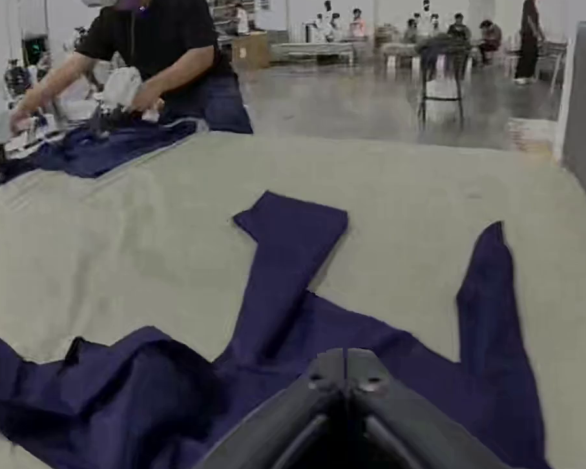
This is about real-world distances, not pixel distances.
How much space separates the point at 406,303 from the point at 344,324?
82 mm

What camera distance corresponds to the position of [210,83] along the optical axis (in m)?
1.348

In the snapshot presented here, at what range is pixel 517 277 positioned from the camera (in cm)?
42.7

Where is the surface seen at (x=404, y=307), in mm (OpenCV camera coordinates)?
(129, 88, 415)

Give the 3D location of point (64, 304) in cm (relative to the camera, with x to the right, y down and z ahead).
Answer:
(-32.5, 10.5, 46.0)

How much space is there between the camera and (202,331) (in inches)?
16.22

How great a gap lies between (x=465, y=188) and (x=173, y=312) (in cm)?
56.5

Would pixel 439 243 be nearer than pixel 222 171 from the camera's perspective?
Yes

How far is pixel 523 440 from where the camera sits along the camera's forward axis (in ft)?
0.812

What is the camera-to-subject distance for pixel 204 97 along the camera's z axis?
1.342 metres

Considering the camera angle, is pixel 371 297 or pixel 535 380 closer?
pixel 535 380

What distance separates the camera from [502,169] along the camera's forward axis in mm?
739

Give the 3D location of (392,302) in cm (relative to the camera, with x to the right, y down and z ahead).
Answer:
(11.7, 8.3, 42.6)

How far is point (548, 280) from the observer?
41.1 centimetres

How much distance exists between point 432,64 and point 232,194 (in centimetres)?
267.4

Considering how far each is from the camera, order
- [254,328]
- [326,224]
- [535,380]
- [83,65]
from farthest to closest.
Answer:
[83,65] > [326,224] > [254,328] > [535,380]

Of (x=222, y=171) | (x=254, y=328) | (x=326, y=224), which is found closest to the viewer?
(x=254, y=328)

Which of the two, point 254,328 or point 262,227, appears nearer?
point 254,328

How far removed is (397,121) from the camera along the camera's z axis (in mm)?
3066

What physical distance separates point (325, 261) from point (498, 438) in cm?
31.9

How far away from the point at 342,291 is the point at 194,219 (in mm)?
320

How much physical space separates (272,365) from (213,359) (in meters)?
0.064

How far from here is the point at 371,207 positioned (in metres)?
0.634
